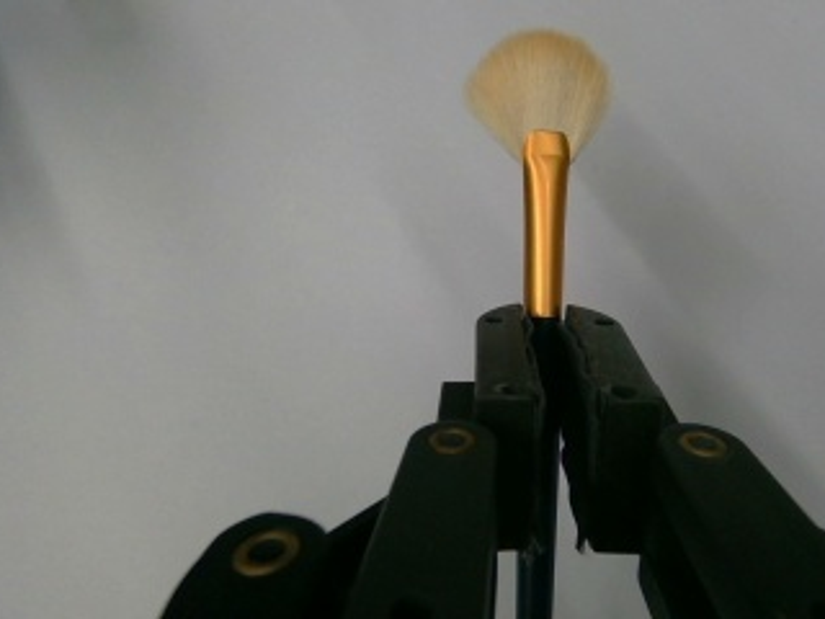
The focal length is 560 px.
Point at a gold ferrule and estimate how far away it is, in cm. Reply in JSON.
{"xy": [545, 217], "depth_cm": 9.1}
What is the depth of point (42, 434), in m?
0.18
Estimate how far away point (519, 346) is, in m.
0.09
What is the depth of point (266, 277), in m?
0.18
